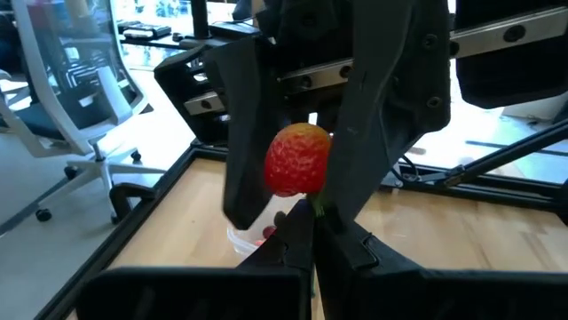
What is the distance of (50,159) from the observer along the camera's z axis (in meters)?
2.050

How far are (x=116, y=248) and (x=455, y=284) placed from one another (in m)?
0.470

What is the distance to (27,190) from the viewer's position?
1.783 m

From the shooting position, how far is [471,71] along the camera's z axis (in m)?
0.131

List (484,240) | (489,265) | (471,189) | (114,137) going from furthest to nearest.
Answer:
(114,137) → (471,189) → (484,240) → (489,265)

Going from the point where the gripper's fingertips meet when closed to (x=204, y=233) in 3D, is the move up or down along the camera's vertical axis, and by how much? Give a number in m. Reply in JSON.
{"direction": "down", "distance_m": 0.092}

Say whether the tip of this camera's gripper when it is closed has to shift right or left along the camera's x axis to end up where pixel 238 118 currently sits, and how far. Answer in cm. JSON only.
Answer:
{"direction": "left", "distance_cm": 3.1}

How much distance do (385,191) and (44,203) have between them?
1934 millimetres

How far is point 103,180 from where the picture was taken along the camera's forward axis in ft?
5.622

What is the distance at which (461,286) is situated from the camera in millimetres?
34

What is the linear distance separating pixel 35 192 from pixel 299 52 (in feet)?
7.460

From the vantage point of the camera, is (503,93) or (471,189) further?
(471,189)

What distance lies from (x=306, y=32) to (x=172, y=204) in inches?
17.23

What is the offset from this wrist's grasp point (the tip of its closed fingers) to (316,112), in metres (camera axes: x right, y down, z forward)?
(0.006, -0.047, 0.050)

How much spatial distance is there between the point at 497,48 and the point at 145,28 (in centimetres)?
212.4

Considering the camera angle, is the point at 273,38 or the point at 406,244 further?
the point at 406,244

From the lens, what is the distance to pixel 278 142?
109 millimetres

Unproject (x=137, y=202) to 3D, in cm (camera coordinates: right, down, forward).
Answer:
(-25.3, 6.7, 48.3)

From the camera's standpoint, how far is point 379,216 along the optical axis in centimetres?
49.6

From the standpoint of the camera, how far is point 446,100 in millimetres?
120

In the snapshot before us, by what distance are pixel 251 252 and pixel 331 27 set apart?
0.264m

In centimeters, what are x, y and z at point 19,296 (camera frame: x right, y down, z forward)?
(-116.1, 58.2, 124.0)

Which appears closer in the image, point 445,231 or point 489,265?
point 489,265

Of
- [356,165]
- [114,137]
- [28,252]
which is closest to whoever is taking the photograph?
[356,165]

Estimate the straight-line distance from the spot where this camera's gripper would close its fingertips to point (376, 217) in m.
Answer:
0.418

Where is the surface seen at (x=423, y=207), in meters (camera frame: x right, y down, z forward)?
(0.249, 0.082, 0.520)

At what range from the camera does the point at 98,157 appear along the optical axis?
67.08 inches
